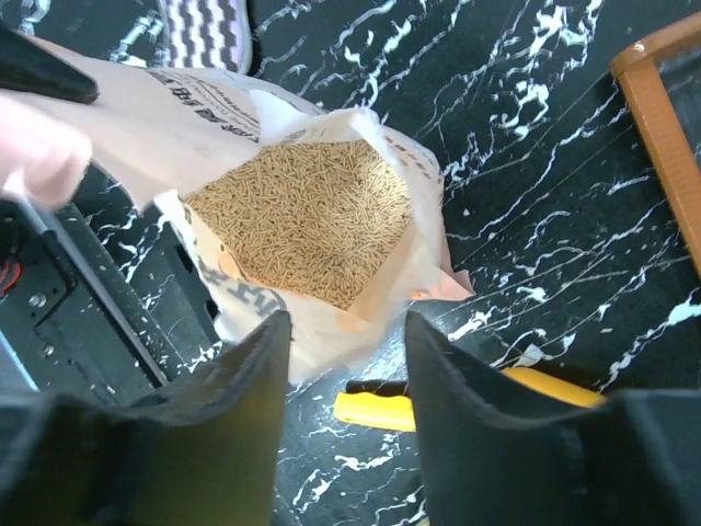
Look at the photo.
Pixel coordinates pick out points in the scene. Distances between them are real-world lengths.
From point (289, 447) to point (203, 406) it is 14 inches.
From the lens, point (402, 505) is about 14 inches away.
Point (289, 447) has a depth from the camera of 15 inches.
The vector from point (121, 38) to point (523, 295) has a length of 18 inches.
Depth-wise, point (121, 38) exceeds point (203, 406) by 14 inches.
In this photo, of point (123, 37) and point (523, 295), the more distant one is point (123, 37).
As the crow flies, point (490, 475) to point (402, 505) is 14 inches.
